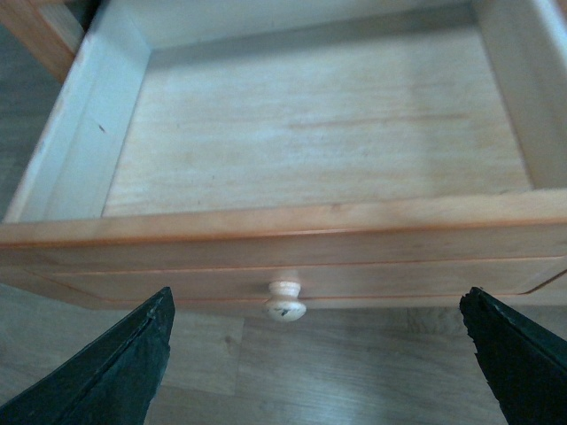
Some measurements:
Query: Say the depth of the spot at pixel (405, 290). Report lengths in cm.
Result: 21.1 cm.
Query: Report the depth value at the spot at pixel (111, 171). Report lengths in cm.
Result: 31.0 cm.
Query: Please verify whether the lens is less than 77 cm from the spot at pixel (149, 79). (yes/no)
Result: Yes.
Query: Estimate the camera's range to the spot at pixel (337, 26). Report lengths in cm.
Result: 34.9 cm.
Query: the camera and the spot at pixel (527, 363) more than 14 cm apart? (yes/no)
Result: No.
